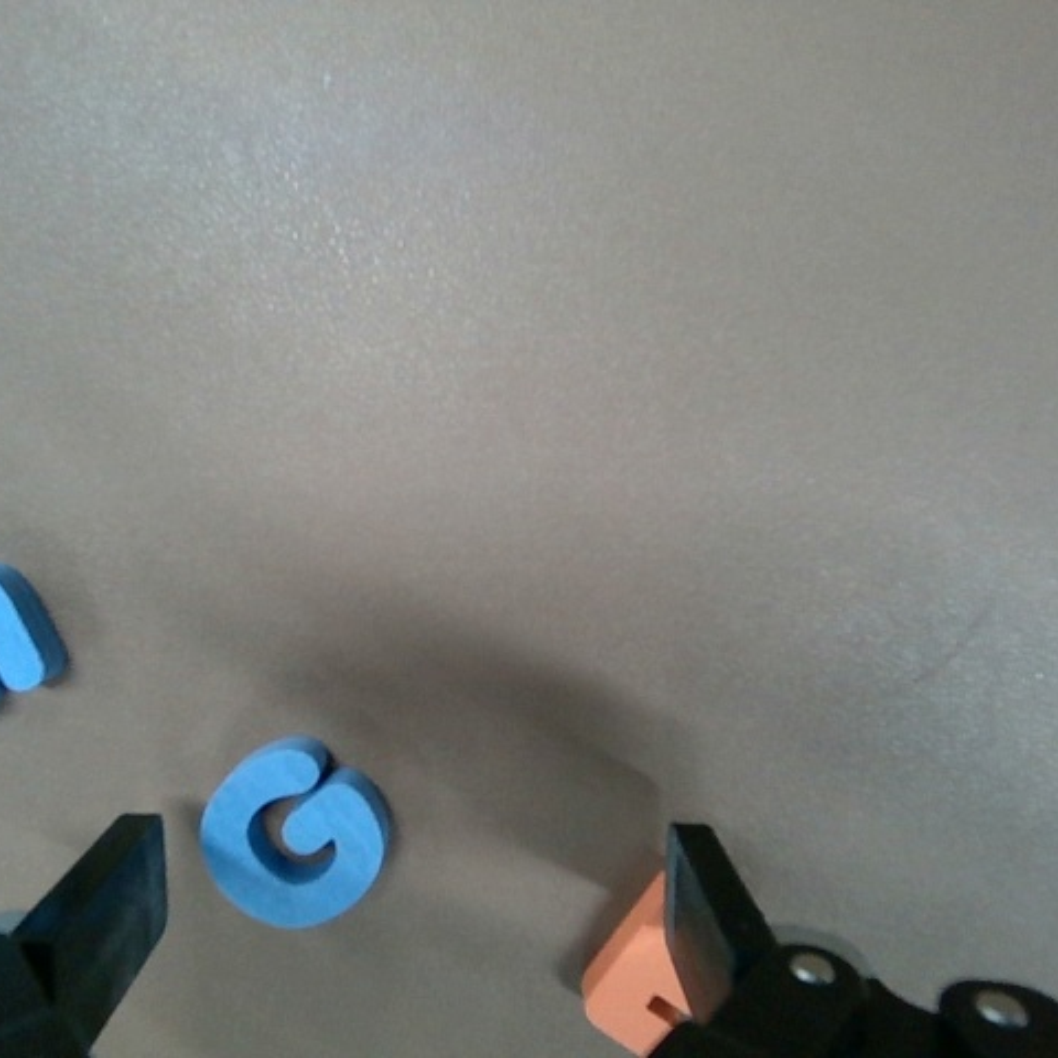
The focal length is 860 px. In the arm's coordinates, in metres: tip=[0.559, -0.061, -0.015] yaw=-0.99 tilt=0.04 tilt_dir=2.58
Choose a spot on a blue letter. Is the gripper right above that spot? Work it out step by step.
Blue letter: at (338, 821)
Going straight down, the gripper lands at: (416, 861)
Offset right in the picture ≈ -0.012 m
Offset up in the picture ≈ 0.015 m
Picture right, in the arm's axes = (cos(yaw), sin(yaw)) = (cos(-0.99), sin(-0.99)) = (0.549, -0.836)
Picture up, in the arm's axes = (-sin(yaw), cos(yaw)) = (0.836, 0.549)
Move = offset right × picture right + offset up × picture up = -0.012 × (0.549, -0.836) + 0.015 × (0.836, 0.549) = (0.006, 0.018) m
New position = tip + move = (0.559, -0.061) + (0.006, 0.018) = (0.565, -0.043) m
Length of the move = √(0.006² + 0.018²) = 0.019 m
Lined up (within 0.02 m)? 0.019 < 0.02, so yes
